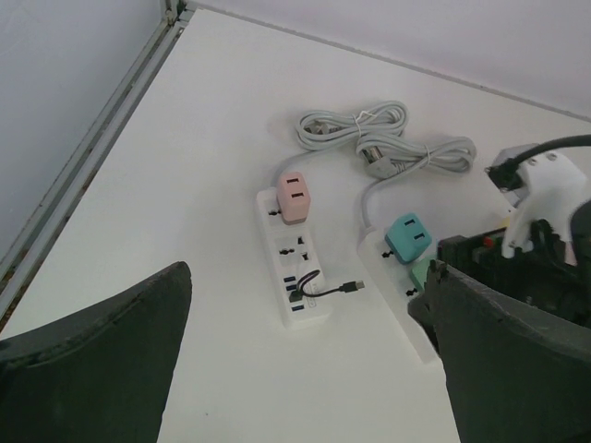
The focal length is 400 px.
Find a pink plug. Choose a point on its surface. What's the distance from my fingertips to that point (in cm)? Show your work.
Where the fingertips would meet: at (308, 270), depth ≈ 14.9 cm
Pink plug: at (292, 188), depth ≈ 41.1 cm
Ahead = object depth − fingertip depth = 41.1 − 14.9 = 26.2 cm
Right of the fingertips ≈ -1.9 cm
Down from the fingertips ≈ -5.3 cm
Distance = √(ahead² + right² + down²) = √(26.2² + (-1.9)² + (-5.3)²) = 26.8 cm
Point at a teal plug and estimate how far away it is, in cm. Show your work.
Pixel: (409, 240)
Edge pixels: (396, 220), (419, 256)
Size in pixels = √((419 − 396)² + (256 − 220)²) = 43 px
Actual size ≈ 4.4 cm
Distance = focal length × actual size / size in pixels = 400 × 4.4 / 43 = 40.9 cm
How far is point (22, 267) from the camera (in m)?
0.420
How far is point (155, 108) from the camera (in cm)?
52.7
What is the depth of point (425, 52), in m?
0.662
